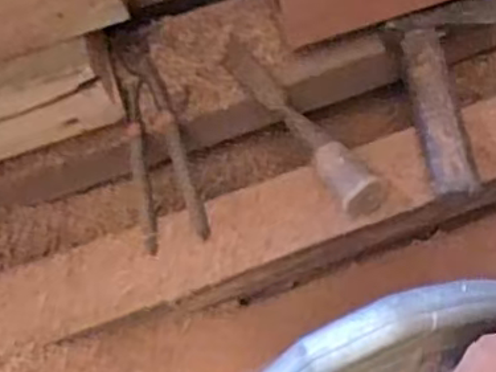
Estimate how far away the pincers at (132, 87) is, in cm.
71.1
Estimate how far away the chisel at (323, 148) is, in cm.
71.0
